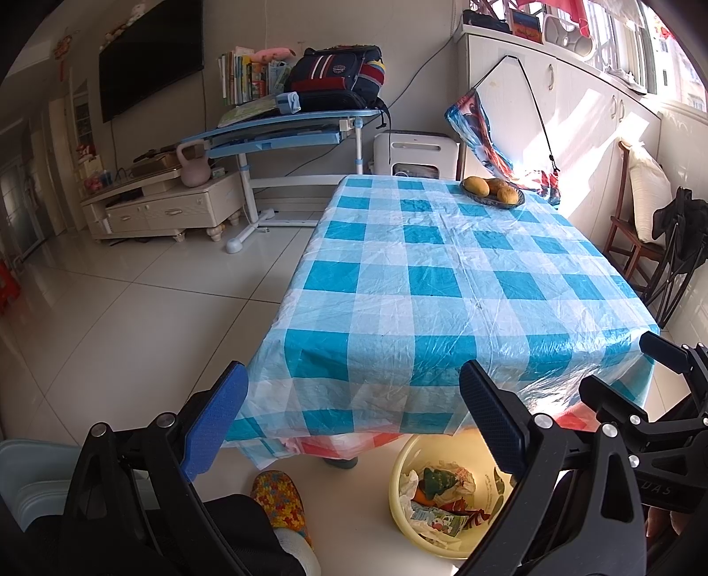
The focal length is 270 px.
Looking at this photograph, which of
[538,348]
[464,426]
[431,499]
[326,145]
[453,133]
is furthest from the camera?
[326,145]

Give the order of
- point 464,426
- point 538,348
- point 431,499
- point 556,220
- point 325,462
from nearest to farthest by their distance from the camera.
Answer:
point 538,348 → point 464,426 → point 431,499 → point 556,220 → point 325,462

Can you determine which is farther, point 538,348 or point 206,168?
point 206,168

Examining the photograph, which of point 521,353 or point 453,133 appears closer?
point 521,353

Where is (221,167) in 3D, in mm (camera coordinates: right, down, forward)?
(-710, -654, 1263)

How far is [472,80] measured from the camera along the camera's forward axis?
75.4cm

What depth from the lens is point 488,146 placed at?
867 millimetres

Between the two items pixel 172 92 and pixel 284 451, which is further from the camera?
pixel 172 92

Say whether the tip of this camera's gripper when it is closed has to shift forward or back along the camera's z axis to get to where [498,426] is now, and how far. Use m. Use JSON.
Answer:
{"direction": "back", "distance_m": 0.059}

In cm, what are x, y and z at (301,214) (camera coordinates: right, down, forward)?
(-28.3, -40.8, 147.1)

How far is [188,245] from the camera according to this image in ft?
4.293

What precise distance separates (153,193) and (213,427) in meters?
1.705

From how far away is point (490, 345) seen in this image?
21.0cm

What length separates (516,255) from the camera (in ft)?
1.074

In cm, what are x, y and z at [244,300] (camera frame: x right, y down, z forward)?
(-39.4, 4.7, 94.5)

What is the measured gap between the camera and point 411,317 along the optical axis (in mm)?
244

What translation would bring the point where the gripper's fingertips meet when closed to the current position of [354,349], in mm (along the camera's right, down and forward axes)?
(2, 16, 90)

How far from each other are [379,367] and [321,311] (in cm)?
7.5

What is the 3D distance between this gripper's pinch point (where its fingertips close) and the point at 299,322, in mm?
121

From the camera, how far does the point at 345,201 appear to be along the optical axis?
1.562ft

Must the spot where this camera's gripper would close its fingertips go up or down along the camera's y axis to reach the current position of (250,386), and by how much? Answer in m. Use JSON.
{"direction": "down", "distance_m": 0.061}

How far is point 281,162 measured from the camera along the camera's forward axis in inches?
52.84

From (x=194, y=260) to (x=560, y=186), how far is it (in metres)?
1.779

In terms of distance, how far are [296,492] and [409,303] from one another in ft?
1.483

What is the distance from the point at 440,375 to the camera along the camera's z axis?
0.712 feet

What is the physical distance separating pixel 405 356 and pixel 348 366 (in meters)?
0.048

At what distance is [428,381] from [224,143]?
114.1cm
